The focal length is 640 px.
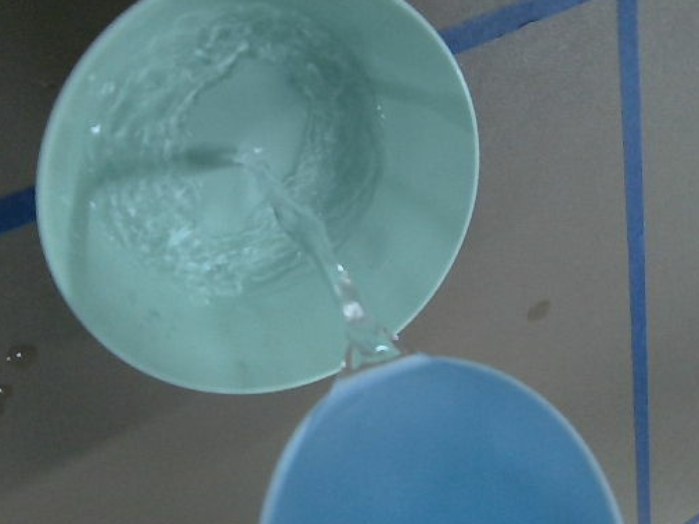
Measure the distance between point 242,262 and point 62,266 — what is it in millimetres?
69

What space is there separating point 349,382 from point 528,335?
16.6 cm

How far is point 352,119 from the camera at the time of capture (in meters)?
0.207

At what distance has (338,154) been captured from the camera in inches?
8.38

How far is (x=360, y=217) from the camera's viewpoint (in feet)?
0.720

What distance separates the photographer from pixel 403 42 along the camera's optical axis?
17.2 centimetres

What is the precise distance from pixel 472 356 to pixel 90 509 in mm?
164

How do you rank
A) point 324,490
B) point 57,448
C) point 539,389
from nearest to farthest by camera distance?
point 324,490 → point 57,448 → point 539,389

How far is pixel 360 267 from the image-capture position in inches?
8.41

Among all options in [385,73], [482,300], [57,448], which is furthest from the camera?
[482,300]

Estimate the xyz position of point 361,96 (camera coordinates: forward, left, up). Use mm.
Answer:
(200, -4, 52)

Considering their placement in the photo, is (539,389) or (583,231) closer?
(583,231)

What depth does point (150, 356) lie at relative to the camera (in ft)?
0.569

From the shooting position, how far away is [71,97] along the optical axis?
0.455 ft

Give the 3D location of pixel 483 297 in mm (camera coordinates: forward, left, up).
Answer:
(272, -58, -15)

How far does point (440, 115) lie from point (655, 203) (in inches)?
6.12

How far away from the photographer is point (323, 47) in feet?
0.614

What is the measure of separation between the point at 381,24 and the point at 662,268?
21.6cm

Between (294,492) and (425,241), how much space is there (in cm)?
9.3

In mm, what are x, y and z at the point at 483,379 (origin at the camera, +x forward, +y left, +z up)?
(156, -33, -29)

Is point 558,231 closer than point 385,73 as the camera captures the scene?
No

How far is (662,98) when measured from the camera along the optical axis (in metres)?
0.266

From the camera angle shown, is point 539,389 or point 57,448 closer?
point 57,448
